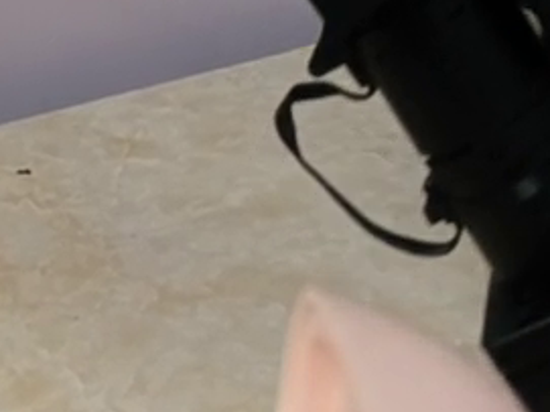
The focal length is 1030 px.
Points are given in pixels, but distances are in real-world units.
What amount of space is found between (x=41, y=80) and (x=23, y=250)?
25.6cm

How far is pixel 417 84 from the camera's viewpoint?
12.99 inches

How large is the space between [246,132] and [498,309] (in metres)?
0.41

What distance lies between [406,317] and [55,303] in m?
0.20

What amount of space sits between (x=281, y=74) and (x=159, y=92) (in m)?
0.10

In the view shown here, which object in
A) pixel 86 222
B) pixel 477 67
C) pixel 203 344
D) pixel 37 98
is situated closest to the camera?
pixel 477 67

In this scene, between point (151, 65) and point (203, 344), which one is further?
point (151, 65)

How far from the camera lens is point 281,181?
2.246 ft

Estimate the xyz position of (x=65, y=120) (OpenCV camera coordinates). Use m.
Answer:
(-0.161, -0.066, 0.783)

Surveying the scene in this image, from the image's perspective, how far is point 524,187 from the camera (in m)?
0.34

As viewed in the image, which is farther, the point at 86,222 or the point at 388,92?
the point at 86,222

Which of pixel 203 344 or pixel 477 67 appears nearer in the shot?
pixel 477 67

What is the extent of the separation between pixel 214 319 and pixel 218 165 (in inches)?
6.90

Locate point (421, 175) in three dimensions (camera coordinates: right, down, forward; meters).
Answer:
(0.096, -0.020, 0.681)

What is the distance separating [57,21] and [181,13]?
4.34 inches

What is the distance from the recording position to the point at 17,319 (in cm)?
56.4

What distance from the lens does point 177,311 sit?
1.859ft

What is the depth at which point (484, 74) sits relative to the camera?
324 mm

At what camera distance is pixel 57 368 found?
0.53 metres

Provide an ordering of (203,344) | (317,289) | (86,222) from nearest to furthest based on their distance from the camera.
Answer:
(203,344), (317,289), (86,222)

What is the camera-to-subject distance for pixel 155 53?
34.63 inches

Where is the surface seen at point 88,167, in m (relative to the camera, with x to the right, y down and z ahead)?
(-0.130, -0.027, 0.715)

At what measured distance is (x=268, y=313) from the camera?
1.841 feet
